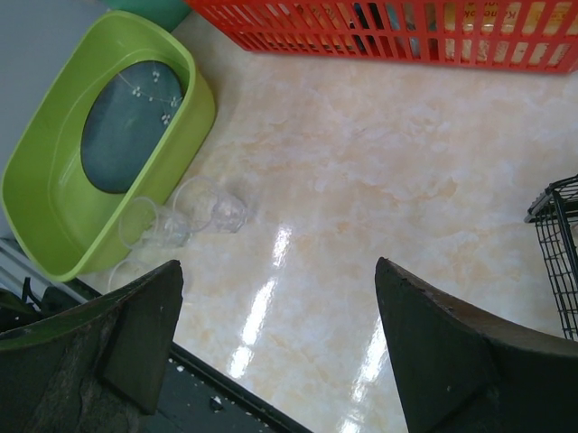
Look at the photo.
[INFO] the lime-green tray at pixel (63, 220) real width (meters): 0.354
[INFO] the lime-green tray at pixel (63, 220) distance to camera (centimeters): 57.9
